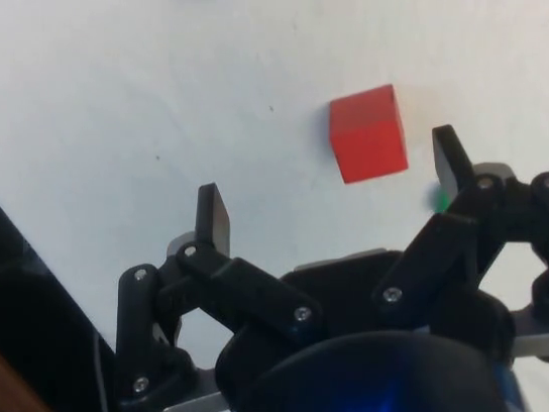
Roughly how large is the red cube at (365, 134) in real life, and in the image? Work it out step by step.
Physical span ~ 6.4 cm
Edge pixels: (356, 94), (376, 176)
Apparent span = sqrt((376 - 356)**2 + (176 - 94)**2) = 84 px
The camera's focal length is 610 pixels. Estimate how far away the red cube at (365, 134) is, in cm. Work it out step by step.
Distance from the camera = focal length * physical span / apparent span = 610 * 6.4 / 84 = 46.5 cm
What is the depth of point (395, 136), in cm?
44.1
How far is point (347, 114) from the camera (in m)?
0.459
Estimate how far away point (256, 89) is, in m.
0.483
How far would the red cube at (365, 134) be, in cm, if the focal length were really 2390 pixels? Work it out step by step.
Distance from the camera = focal length * physical span / apparent span = 2390 * 6.4 / 84 = 182.1 cm
